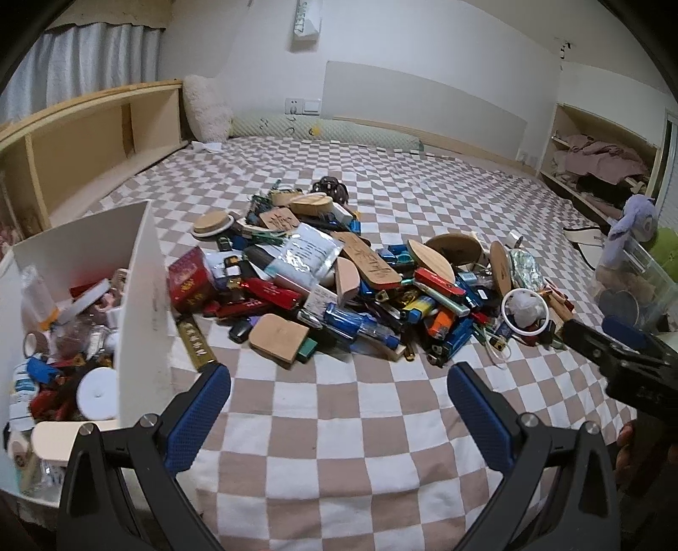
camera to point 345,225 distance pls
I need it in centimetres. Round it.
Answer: roughly 45 centimetres
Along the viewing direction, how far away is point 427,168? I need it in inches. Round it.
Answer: roughly 34 inches
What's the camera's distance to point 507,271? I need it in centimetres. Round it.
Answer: roughly 37 centimetres
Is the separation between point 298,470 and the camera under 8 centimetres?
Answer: nope
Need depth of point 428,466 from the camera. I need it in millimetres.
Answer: roughly 175 millimetres
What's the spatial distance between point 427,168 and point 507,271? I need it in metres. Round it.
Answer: roughly 0.67 metres
